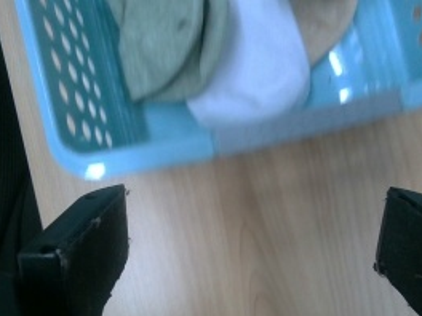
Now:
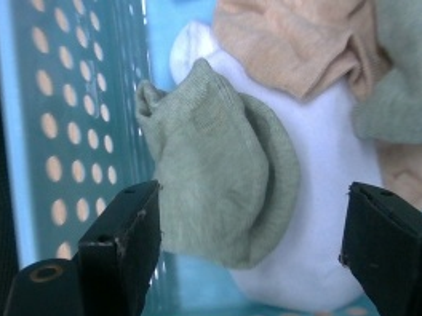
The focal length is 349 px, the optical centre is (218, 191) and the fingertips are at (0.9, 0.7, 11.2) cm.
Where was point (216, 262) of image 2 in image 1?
[178, 103]
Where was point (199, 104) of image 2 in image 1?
out of view
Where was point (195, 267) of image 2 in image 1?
[161, 116]
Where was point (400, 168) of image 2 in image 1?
[311, 18]
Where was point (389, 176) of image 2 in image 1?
[304, 26]
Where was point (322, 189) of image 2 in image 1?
[250, 29]
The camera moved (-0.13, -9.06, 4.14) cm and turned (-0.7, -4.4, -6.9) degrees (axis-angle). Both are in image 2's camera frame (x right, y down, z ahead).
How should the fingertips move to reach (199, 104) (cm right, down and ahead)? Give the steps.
In image 1: out of view, so can't triangulate
Estimated depth ~ 13.9 cm
Right of the camera = (x - centre x) * depth / focal length = (199 - 218) * 13.9 / 349 = -0.8 cm
Down from the camera = (y - centre y) * depth / focal length = (104 - 191) * 13.9 / 349 = -3.5 cm
From the fingertips = (right, down, depth) - fingertips = (-0.8, -3.5, 13.9) - (0.9, 0.7, 11.2) = (-1.7, -4.2, 2.7) cm
Between the fingers? no
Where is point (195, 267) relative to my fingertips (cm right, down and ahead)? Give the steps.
In image 1: (161, 116)
Lens distortion: small
Corrected for the turn = (161, 116) rotated by (0.7, 4.4, 6.9) degrees = (198, 108)
Parallax in y = 108 - 267 = -159 px
Pixels from centre = 108 - 191 = -83 px
Depth = (focal length * move down - pixels from centre * move ahead) / parallax = (349 * (-9.06) - (-83) * 4.14) / (-159) = (-3161.94 - (-343.62)) / (-159) = -2818.32 / (-159) = 17.7 cm
Right of the camera = (x - centre x) * depth / focal length = (195 - 218) * 17.7 / 349 = -1.2 cm
Down from the camera = (y - centre y) * depth / focal length = (267 - 191) * 17.7 / 349 = 3.9 cm
From the fingertips = (right, down, depth) - fingertips = (-1.2, 3.9, 17.7) - (0.9, 0.7, 11.2) = (-2.1, 3.2, 6.5) cm
Between the fingers? no
